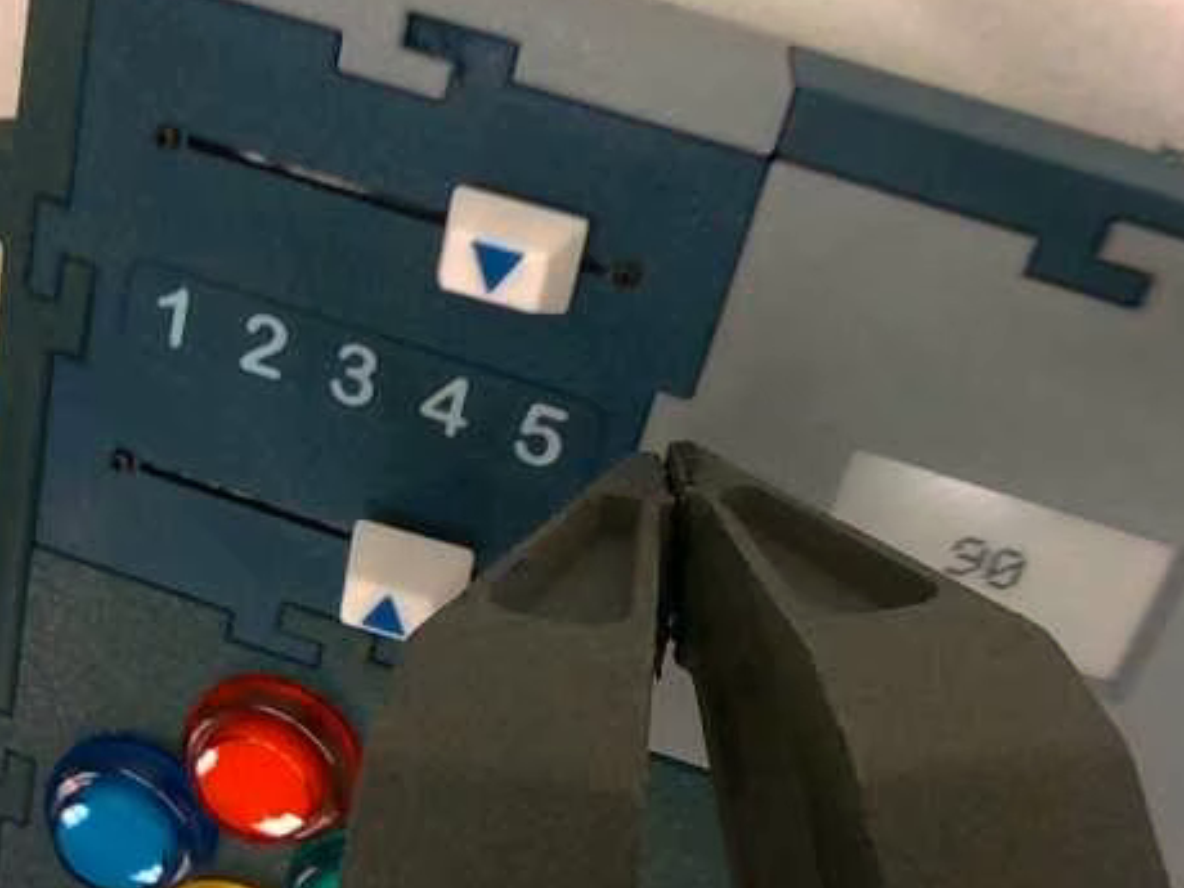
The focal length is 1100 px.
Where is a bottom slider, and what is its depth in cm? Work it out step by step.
Location: (405, 582)
Opposite edges: (391, 635), (416, 533)
Span in the image = sqrt((416 - 391)^2 + (635 - 533)^2) = 105 px
Actual span: about 1.5 cm
Distance = focal length * actual span / span in the image = 1100 * 1.5 / 105 = 15.7 cm
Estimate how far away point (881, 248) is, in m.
0.152
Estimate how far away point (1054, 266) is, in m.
0.149
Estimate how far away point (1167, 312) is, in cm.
14.8
